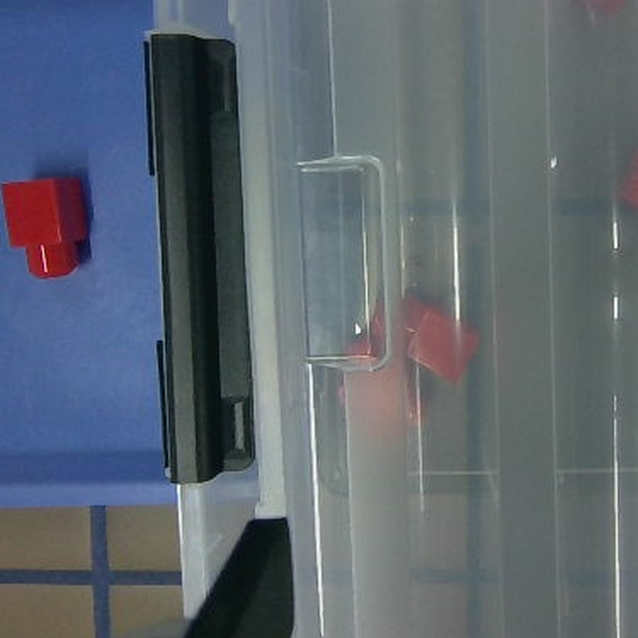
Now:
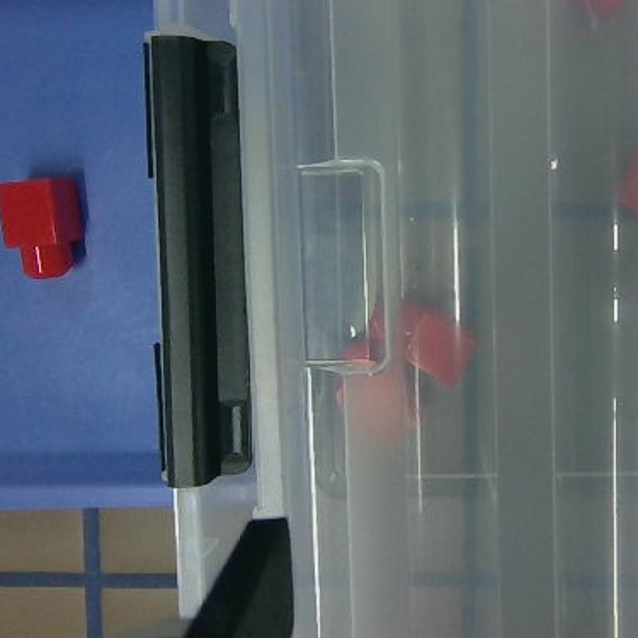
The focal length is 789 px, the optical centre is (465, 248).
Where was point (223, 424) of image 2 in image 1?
[226, 421]
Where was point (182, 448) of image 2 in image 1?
[185, 444]
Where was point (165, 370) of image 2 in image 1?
[168, 367]
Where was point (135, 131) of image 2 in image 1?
[138, 131]
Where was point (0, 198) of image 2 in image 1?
[6, 198]
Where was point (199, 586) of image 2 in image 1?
[203, 582]
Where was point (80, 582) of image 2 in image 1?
[88, 580]
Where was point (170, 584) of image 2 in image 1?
[175, 581]
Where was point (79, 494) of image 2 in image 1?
[85, 491]
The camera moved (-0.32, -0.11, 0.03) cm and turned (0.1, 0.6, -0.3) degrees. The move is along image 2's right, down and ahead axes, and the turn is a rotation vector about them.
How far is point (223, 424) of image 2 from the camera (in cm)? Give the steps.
Match in image 1: (226, 421)
Lens distortion: small
Corrected for the turn = (226, 421) rotated by (-0.1, -0.6, 0.3) degrees = (216, 422)
Shift in x = 216 − 223 = -7 px, too small to triangulate
Depth by eye ≈ 31.0 cm
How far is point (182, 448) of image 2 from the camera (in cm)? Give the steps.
Match in image 1: (185, 444)
Lens distortion: small
Corrected for the turn = (185, 444) rotated by (-0.1, -0.6, 0.3) degrees = (175, 445)
Shift in x = 175 − 182 = -7 px, too small to triangulate
Depth by eye ≈ 30.1 cm
